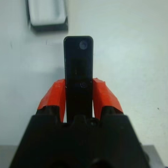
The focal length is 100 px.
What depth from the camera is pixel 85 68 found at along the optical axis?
0.109m

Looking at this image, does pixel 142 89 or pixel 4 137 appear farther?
pixel 142 89

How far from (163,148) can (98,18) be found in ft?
0.719

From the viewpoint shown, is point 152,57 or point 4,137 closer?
point 4,137

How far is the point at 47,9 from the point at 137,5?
0.451 ft

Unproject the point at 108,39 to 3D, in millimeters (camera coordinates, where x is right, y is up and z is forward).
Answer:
(36, 65, 160)

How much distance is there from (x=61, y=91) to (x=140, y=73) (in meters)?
0.128

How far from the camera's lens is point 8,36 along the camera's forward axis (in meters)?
0.139

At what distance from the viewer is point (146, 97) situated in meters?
0.162

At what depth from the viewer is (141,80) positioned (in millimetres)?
163

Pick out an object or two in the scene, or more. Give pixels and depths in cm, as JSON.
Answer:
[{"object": "box", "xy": [47, 13], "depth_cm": 12.9}]

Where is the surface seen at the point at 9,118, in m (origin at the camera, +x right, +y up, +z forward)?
(-0.099, -0.046, 0.131)

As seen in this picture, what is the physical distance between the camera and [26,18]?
0.474ft

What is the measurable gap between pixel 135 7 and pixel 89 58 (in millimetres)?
132

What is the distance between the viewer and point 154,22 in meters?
0.174

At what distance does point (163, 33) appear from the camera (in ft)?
0.574

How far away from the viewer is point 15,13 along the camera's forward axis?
0.142 metres
